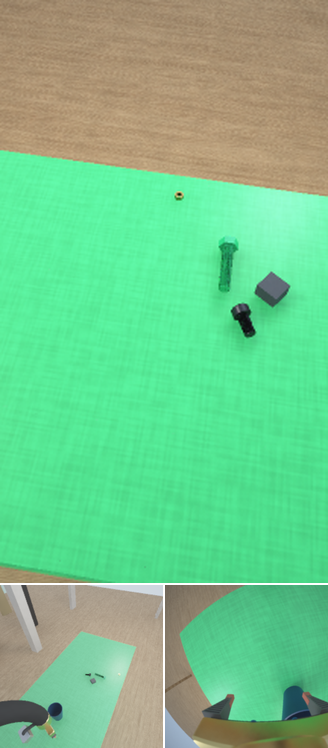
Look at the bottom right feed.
* **closer one (the spot at pixel (252, 697), the cup seen at (294, 703)):** The cup seen at (294, 703)
* **the spot at pixel (261, 678) z-depth:** 9.2 in
* **the spot at pixel (252, 649) depth value:** 8.6 in
* **the spot at pixel (301, 599) camera depth:** 5.9 in
* **camera-nearest of the spot at pixel (221, 606) and the spot at pixel (224, 675):** The spot at pixel (221, 606)
* **depth to the spot at pixel (260, 675):** 9.1 in
* **the spot at pixel (224, 675)–the cup seen at (294, 703) distance:** 7.6 in
